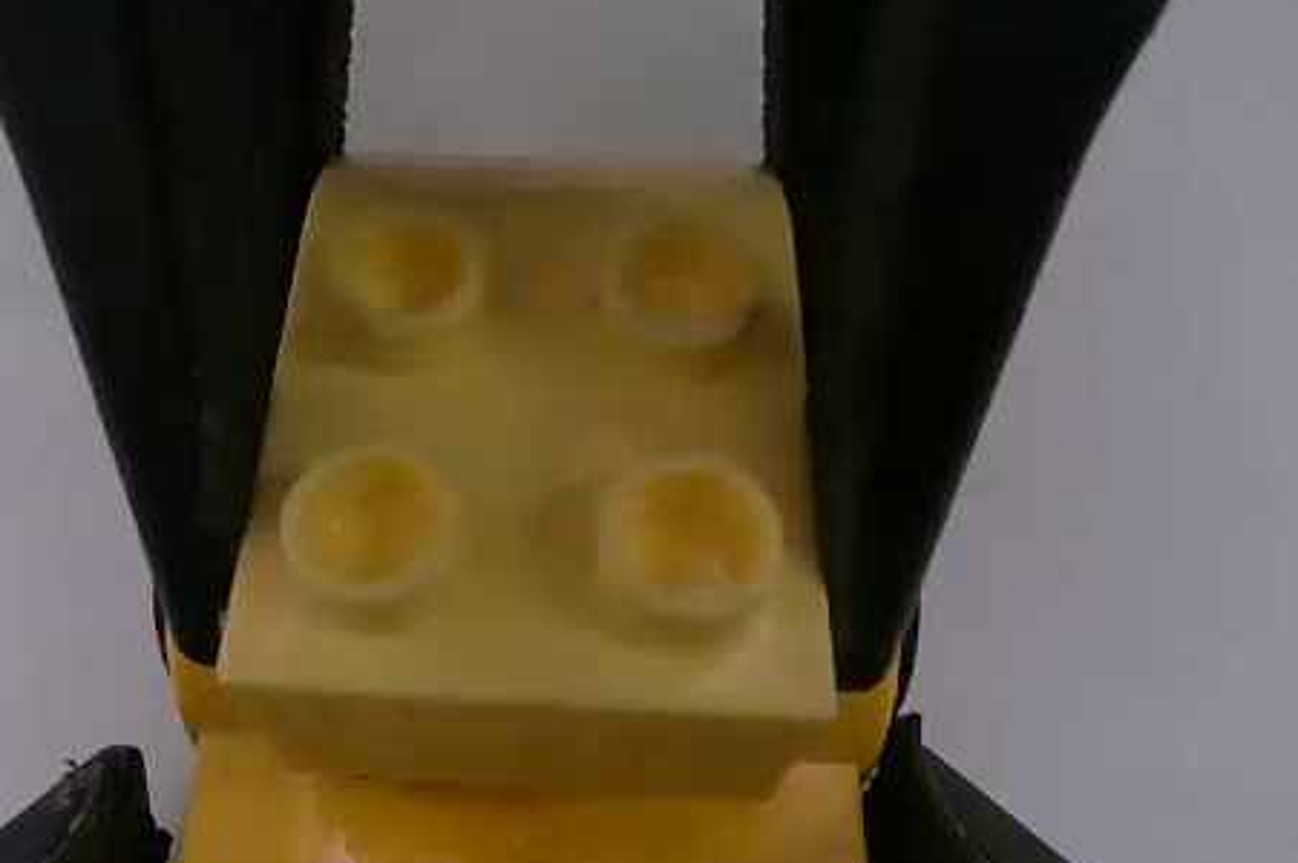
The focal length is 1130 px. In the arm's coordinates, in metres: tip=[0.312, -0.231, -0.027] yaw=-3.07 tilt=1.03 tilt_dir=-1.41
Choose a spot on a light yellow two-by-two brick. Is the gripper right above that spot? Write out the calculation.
Light yellow two-by-two brick: pixel (528, 415)
Going straight down, the gripper lands at: (491, 818)
Offset right in the picture ~ 0.008 m
Offset up in the picture ~ 0.015 m
Picture right, in the arm's axes = (cos(yaw), sin(yaw)) = (cos(-3.07), sin(-3.07)) = (-0.997, -0.072)
Picture up, in the arm's axes = (-sin(yaw), cos(yaw)) = (0.072, -0.997)
Move = offset right * picture right + offset up * picture up = 0.008 * (-0.997, -0.072) + 0.015 * (0.072, -0.997) = (-0.007, -0.016) m
New position = tip + move = (0.312, -0.231) + (-0.007, -0.016) = (0.305, -0.247) m
Distance to move = sqrt((-0.007)**2 + (-0.016)**2) = 0.017 m
Lined up (within 0.02 m)? 0.017 < 0.02, so yes
